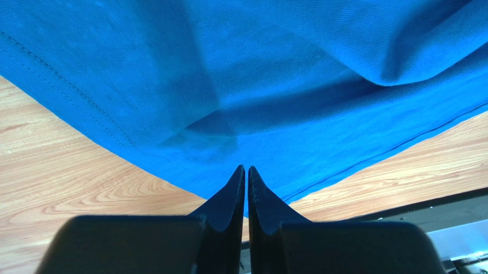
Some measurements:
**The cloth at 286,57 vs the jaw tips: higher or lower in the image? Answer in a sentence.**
The cloth at 286,57 is higher in the image.

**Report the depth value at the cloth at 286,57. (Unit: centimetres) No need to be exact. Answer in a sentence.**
The cloth at 286,57 appears at a camera distance of 12 centimetres.

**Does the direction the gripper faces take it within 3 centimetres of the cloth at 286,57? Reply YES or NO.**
NO

